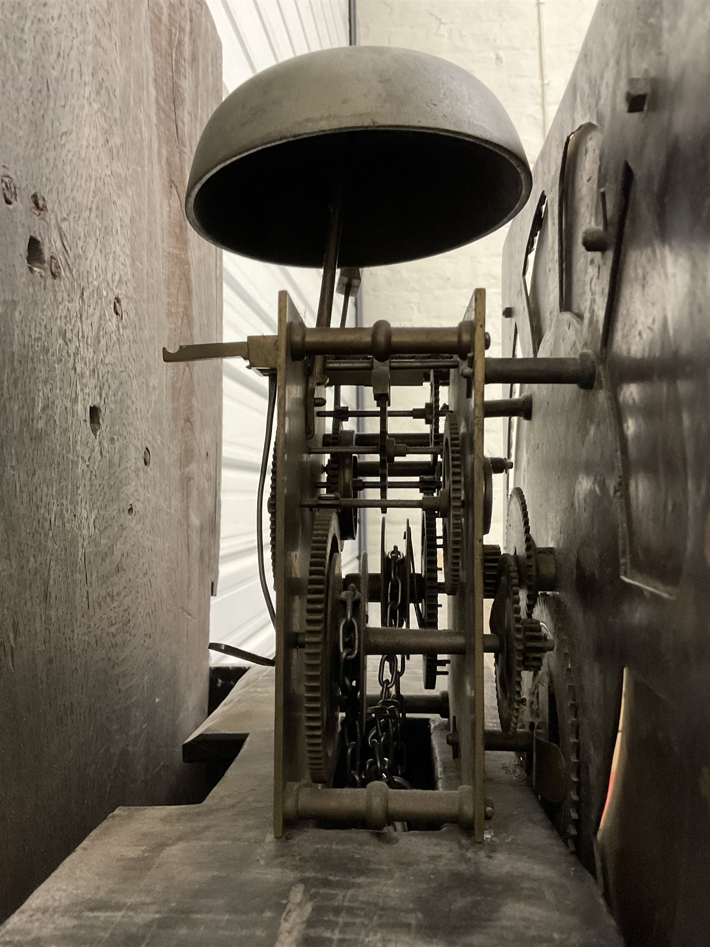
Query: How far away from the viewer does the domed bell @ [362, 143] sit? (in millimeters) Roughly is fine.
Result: 402 mm.
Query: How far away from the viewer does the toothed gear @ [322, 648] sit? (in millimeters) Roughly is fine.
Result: 324 mm.
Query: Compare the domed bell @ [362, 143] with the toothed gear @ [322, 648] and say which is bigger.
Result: The domed bell.
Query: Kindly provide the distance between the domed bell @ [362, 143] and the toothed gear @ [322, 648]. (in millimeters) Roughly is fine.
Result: 184 mm.
